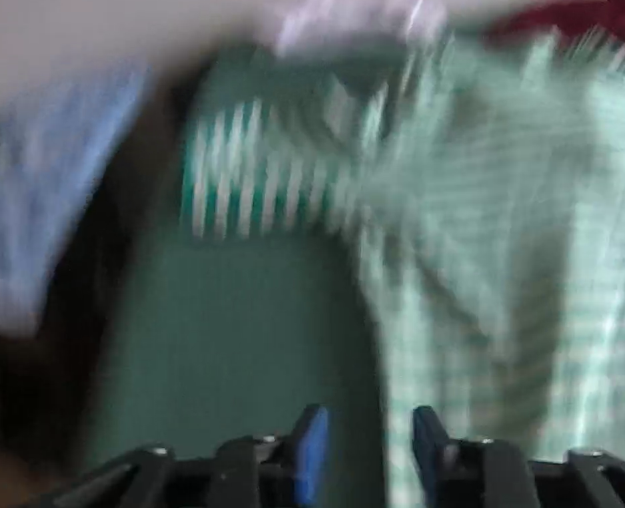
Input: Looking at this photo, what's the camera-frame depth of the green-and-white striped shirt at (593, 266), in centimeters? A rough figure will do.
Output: Somewhere near 30 cm.
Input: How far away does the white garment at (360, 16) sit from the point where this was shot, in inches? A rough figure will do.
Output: 25 in or so.
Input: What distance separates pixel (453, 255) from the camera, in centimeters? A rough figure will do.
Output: Roughly 33 cm from the viewpoint.
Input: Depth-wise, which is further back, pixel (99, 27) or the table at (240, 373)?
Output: Farther: pixel (99, 27)
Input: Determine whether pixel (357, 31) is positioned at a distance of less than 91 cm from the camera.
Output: yes
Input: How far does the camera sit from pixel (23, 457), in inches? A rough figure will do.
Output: It's 35 in away.
